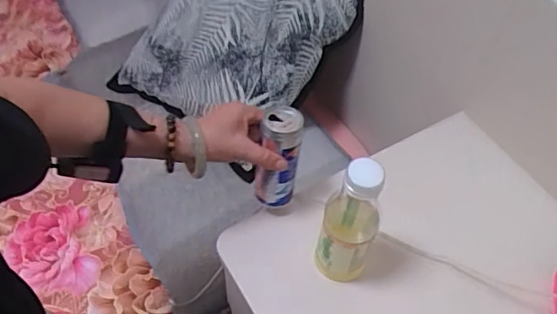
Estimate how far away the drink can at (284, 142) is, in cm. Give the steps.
Edges: (284, 105), (271, 207)
True span ≈ 13.1 cm
Span in pixels = sqrt((284 - 271)^2 + (207 - 105)^2) = 103 px
Focal length ≈ 520 px
Distance = focal length * true span / span in pixels = 520 * 13.1 / 103 = 66.1 cm
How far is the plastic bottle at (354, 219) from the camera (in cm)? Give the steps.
Edges: (366, 157), (338, 281)
True span ≈ 14.5 cm
Span in pixels = sqrt((366 - 338)^2 + (281 - 157)^2) = 127 px
Distance = focal length * true span / span in pixels = 520 * 14.5 / 127 = 59.4 cm
